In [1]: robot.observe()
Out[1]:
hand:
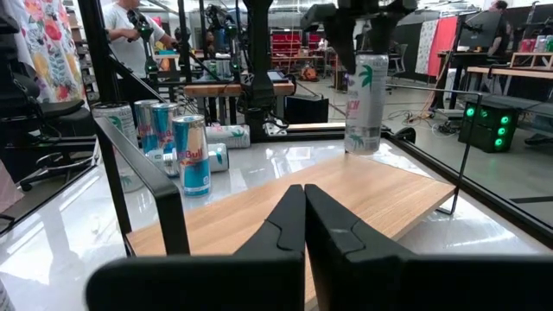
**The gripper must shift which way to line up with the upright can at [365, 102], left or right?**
right

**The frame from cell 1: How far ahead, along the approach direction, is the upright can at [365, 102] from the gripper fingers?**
0.339 metres

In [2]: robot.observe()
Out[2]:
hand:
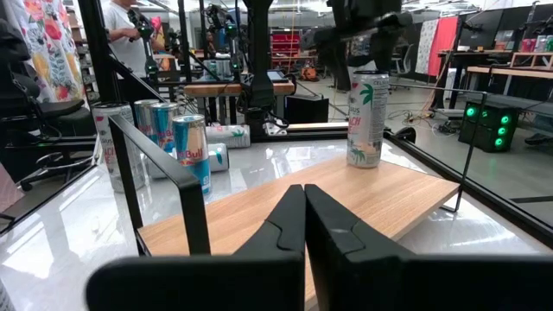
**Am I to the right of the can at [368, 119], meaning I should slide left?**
no

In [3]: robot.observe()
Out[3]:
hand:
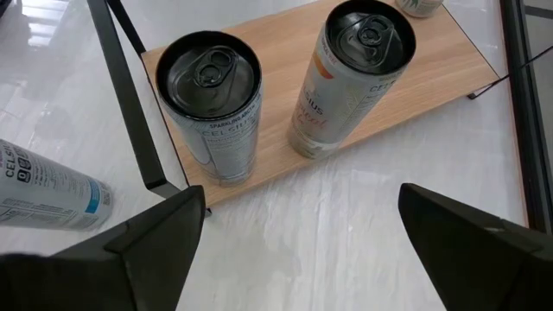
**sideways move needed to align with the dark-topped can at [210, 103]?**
0.044 metres left

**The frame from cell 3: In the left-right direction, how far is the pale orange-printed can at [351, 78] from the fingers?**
0.033 metres right

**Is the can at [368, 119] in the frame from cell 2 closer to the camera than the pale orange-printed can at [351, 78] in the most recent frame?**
no

